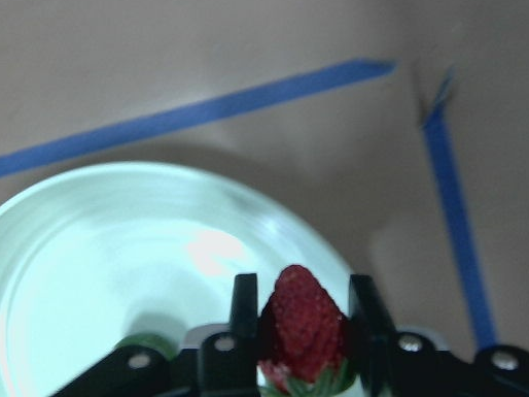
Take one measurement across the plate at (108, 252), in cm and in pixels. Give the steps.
Real size ≈ 7.9 cm
Edges: (97, 165), (143, 330)
Apparent size = √((143 - 97)² + (330 - 165)²) = 171 px
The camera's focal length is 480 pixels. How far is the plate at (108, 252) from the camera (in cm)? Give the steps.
Depth = focal length · real size / apparent size = 480 · 7.9 / 171 = 22.2 cm
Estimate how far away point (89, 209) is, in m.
0.208
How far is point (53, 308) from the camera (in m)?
0.220
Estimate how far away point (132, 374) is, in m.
0.102
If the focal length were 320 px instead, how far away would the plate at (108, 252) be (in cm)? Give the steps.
Depth = focal length · real size / apparent size = 320 · 7.9 / 171 = 14.8 cm
